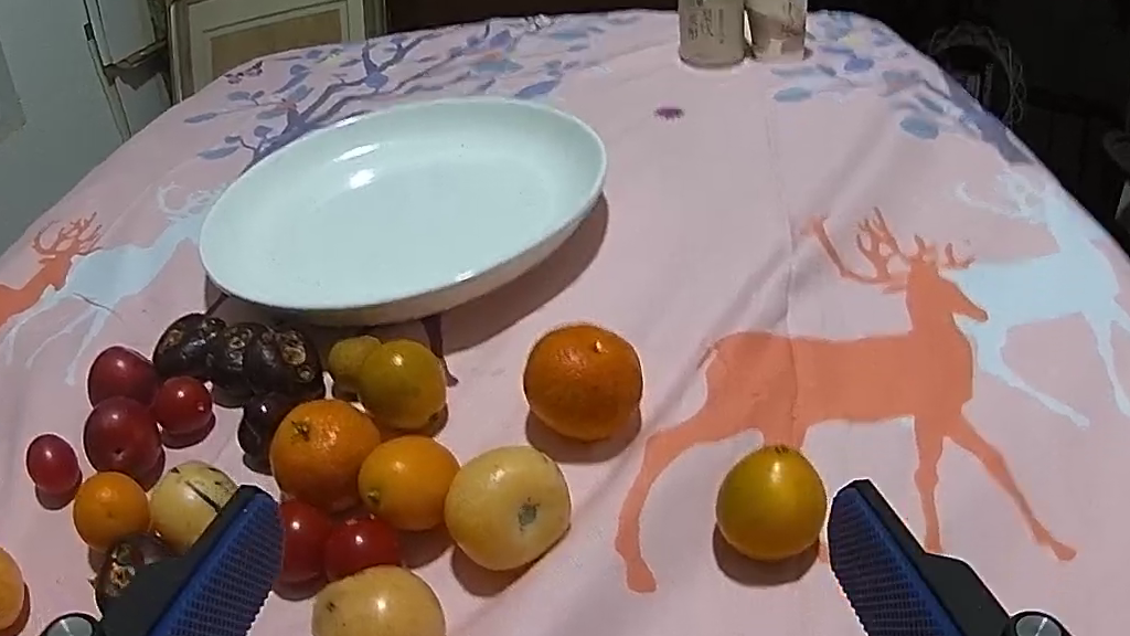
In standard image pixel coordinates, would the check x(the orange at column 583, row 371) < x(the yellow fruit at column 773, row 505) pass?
yes
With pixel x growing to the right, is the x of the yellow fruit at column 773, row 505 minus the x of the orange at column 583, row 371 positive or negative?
positive
